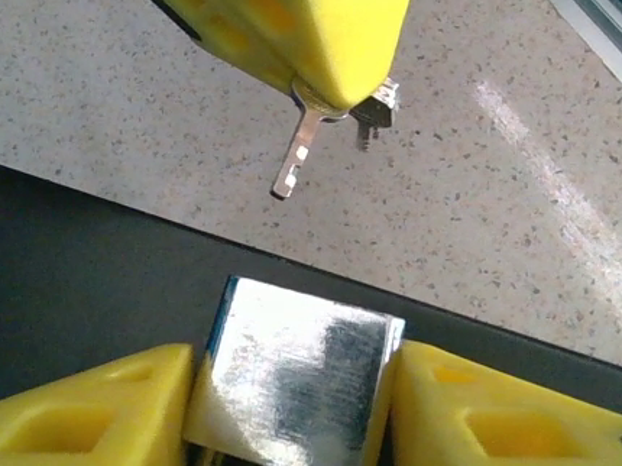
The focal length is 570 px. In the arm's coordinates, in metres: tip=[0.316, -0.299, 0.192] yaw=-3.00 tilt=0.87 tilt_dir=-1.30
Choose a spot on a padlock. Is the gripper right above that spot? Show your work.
Padlock: at (295, 384)
Going straight down, the gripper lands at: (291, 379)
Offset right in the image ≈ 0.002 m
Offset up in the image ≈ 0.000 m
Image right, in the arm's axes = (cos(yaw), sin(yaw)) = (cos(-3.00), sin(-3.00)) = (-0.990, -0.141)
Image up, in the arm's axes = (-sin(yaw), cos(yaw)) = (0.141, -0.990)
Move = offset right × image right + offset up × image up = 0.002 × (-0.990, -0.141) + 0.000 × (0.141, -0.990) = (-0.002, 0.000) m
Target = tip + move = (0.316, -0.299) + (-0.002, 0.000) = (0.314, -0.299) m
Distance to move = √((-0.002)² + 0.000²) = 0.002 m
Lined up (within 0.02 m)? 0.002 < 0.02, so yes
